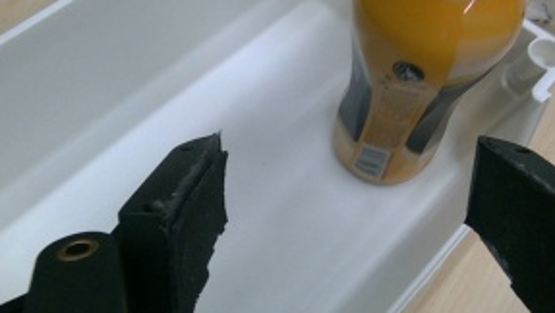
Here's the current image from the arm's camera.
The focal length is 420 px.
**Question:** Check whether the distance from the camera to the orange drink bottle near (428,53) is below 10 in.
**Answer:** yes

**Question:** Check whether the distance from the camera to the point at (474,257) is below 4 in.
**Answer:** no

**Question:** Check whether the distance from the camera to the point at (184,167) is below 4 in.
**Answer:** yes

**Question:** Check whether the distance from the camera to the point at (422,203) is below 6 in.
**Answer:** no

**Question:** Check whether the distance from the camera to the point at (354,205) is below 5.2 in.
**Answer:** no

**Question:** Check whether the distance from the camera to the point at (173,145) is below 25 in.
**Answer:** yes

